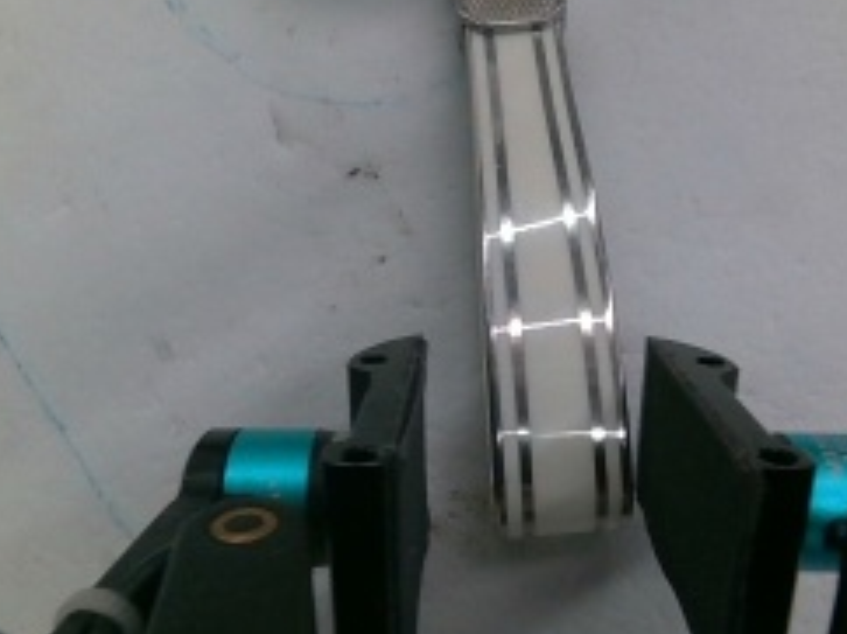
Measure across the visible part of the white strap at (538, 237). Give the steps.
Real size ≈ 1.7 cm
Edges: (481, 242), (599, 233)
Apparent size = √((599 − 481)² + (242 − 233)²) = 118 px
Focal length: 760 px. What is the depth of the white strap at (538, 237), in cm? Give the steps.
Distance = focal length × real size ÷ apparent size = 760 × 1.7 ÷ 118 = 10.9 cm
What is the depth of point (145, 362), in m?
0.117
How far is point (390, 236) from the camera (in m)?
0.119
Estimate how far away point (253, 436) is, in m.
0.083
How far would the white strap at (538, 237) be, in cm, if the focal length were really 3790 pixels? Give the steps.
Distance = focal length × real size ÷ apparent size = 3790 × 1.7 ÷ 118 = 54.6 cm
